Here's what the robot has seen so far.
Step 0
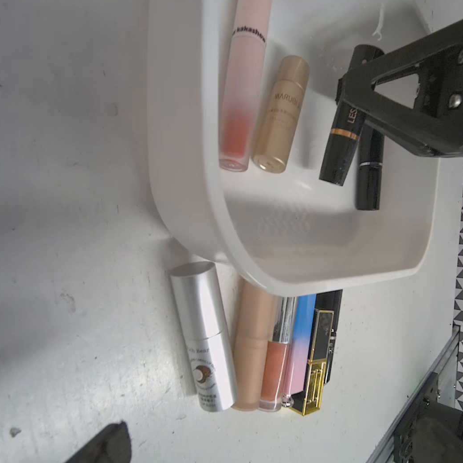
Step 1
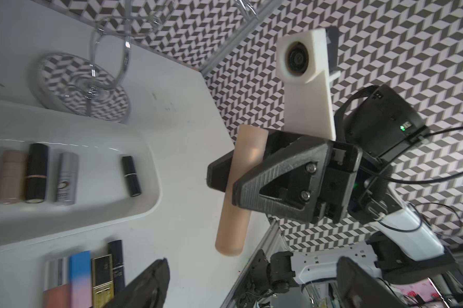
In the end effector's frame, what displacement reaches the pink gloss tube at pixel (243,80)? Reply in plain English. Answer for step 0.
I can touch the pink gloss tube at pixel (243,80) with my fingertips by moving 8 mm left, 97 mm up and 130 mm forward.
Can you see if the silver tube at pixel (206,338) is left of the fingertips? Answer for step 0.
yes
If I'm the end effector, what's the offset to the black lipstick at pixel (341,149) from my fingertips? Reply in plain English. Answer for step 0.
I can touch the black lipstick at pixel (341,149) with my fingertips by moving 55 mm right, 60 mm up and 145 mm forward.
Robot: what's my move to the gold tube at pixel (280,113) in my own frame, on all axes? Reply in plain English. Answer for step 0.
My fingers reach the gold tube at pixel (280,113) once I move 15 mm right, 81 mm up and 144 mm forward.
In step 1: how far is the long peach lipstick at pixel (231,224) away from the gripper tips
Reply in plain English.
Straight-line range from the fingertips to the long peach lipstick at pixel (231,224): 27 mm.
